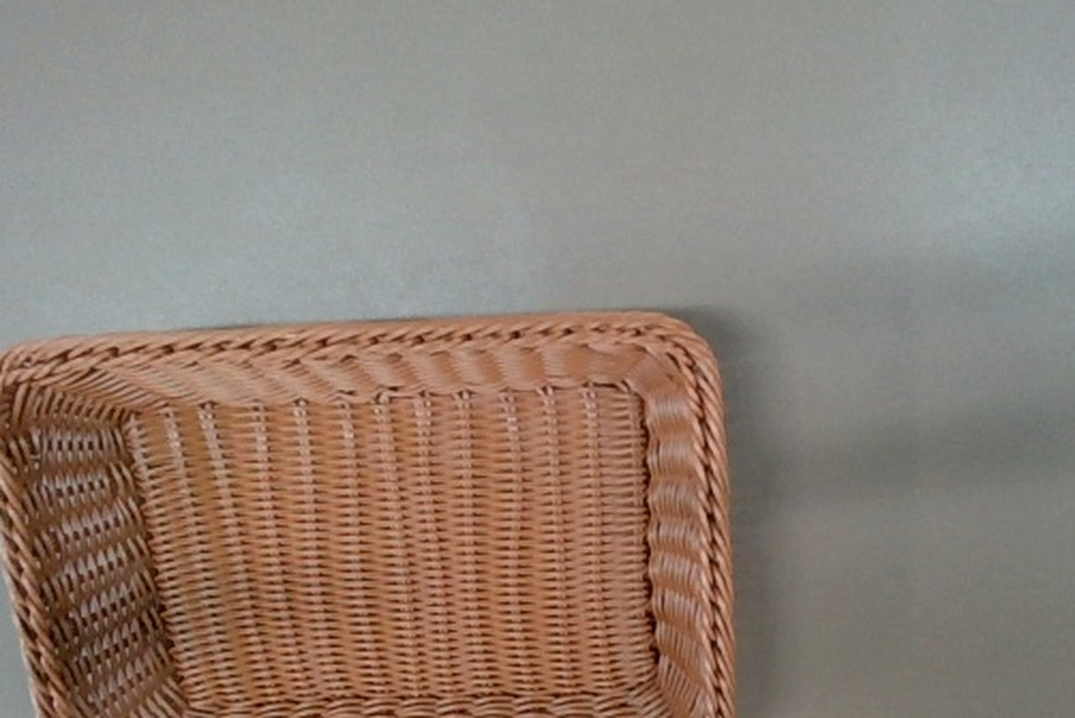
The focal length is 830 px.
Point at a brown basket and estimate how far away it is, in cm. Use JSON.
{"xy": [429, 543], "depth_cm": 45.1}
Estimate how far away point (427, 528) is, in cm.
44.8
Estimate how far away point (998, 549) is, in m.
0.461
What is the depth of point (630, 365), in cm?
40.4
